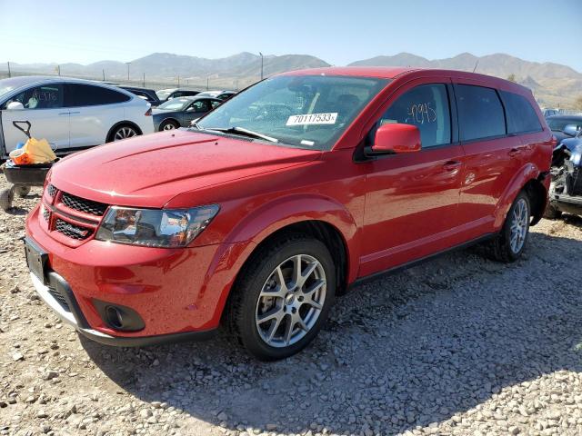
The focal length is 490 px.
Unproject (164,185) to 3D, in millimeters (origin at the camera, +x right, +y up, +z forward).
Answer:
(-656, 167, 2520)

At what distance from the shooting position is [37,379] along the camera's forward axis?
2752 mm

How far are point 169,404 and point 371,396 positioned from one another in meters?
1.12

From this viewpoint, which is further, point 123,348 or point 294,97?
point 294,97

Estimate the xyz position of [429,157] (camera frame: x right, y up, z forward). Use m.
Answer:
(1.04, 0.45, 3.64)

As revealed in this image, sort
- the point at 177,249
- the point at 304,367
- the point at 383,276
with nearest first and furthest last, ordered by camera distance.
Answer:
1. the point at 177,249
2. the point at 304,367
3. the point at 383,276

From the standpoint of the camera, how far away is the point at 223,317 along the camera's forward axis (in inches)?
110

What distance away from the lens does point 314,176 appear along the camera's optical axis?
9.55 ft

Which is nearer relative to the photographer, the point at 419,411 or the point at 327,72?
the point at 419,411

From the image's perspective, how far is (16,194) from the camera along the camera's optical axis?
6473mm

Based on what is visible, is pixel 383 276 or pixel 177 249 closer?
pixel 177 249

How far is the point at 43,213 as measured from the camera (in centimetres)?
303

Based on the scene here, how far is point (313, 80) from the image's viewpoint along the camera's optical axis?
3861mm

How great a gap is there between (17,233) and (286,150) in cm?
348

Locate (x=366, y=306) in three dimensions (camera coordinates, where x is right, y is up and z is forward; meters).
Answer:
(0.60, -0.71, 3.89)

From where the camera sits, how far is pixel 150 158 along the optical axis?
2951 mm

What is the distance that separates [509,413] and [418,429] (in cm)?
58

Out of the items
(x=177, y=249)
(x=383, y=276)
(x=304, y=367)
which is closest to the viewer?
(x=177, y=249)

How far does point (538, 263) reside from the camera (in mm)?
5238

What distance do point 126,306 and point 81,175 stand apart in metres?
0.88

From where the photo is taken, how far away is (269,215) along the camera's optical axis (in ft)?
8.72

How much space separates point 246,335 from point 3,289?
222 centimetres

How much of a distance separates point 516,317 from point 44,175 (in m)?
5.21
